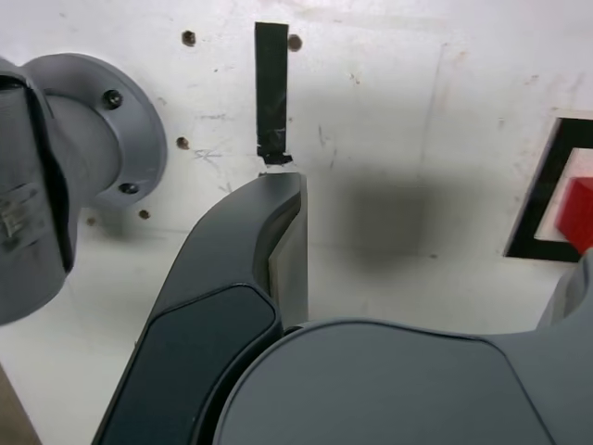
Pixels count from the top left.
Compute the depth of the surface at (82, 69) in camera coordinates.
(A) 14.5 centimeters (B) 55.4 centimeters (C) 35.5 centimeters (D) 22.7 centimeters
(D)
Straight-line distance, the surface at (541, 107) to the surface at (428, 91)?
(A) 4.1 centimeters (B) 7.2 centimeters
(B)
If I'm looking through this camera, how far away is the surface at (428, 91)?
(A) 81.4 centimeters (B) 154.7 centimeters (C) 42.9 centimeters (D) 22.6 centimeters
(D)
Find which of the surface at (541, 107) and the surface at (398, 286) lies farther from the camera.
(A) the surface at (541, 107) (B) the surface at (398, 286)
(B)
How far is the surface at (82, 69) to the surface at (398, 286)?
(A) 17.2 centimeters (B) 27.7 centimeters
(B)
